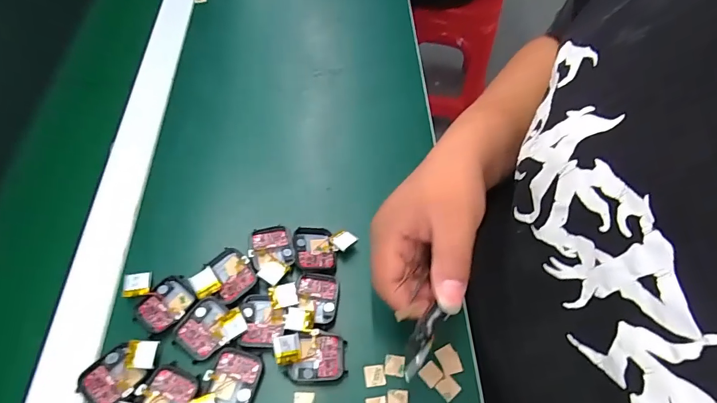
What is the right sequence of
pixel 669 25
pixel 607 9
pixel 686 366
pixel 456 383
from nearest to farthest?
pixel 686 366 → pixel 669 25 → pixel 607 9 → pixel 456 383

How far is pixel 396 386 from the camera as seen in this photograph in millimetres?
331

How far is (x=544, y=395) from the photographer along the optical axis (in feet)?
1.018

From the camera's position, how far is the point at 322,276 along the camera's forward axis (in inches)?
14.34

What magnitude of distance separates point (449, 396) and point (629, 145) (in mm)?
224

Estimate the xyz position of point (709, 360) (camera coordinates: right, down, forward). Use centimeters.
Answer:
(15.5, 7.0, 18.5)

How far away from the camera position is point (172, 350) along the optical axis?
1.068ft

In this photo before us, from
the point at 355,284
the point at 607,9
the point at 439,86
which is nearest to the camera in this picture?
the point at 607,9

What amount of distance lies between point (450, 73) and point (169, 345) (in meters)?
1.486

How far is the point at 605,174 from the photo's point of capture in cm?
23.2

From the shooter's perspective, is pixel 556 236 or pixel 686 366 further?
pixel 556 236

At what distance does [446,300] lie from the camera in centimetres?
25.1

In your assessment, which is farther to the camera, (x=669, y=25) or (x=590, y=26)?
(x=590, y=26)

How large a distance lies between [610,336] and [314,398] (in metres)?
0.209

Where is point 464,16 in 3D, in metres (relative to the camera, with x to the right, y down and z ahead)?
(0.289, -0.505, 1.143)

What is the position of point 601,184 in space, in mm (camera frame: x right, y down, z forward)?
(136, -10, 236)

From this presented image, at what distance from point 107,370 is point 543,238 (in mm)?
331

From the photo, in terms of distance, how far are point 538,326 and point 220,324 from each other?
243mm

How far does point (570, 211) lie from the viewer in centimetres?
25.8

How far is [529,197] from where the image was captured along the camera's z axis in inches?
11.72

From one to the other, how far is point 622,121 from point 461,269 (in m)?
0.121

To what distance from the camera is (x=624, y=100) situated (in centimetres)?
22.7

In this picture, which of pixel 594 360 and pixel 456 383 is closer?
pixel 594 360
